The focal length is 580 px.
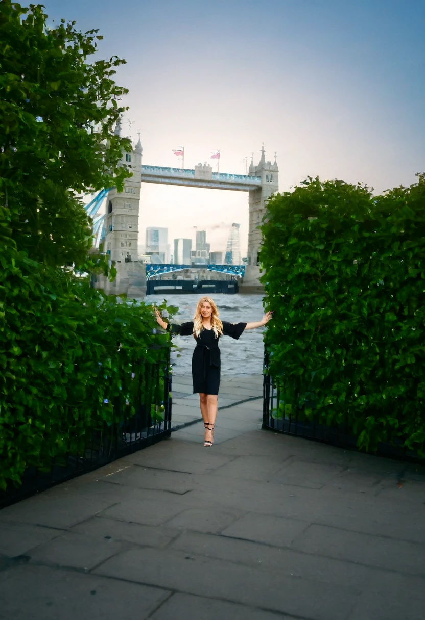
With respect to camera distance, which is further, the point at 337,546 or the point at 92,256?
the point at 92,256

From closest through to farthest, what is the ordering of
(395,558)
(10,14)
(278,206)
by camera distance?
(395,558) < (10,14) < (278,206)

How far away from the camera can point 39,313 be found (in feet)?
13.9

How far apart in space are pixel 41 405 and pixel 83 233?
1808 millimetres

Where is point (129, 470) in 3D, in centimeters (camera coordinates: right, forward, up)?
(-76, 529, -147)

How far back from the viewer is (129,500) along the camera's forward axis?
176 inches

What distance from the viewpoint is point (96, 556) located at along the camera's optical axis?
344 centimetres

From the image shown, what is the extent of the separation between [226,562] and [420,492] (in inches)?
87.8

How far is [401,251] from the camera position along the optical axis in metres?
5.50

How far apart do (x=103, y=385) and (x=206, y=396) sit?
6.29 feet

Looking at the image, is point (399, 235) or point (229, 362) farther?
point (229, 362)

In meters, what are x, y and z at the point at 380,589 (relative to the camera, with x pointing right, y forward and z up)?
(0.91, 3.15, -1.51)

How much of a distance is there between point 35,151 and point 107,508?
2.73 metres

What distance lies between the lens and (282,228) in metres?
6.40

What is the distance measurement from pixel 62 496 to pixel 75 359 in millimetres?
1074

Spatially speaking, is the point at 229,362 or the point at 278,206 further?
the point at 229,362

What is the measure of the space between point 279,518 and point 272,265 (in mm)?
3201

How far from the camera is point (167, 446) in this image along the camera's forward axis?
6.21 metres

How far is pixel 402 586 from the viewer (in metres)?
3.19

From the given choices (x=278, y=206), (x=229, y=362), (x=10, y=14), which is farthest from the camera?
(x=229, y=362)

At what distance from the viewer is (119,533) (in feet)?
12.6

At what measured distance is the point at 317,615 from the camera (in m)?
2.85

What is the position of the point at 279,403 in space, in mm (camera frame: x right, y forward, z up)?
(824, 7195, -1159)
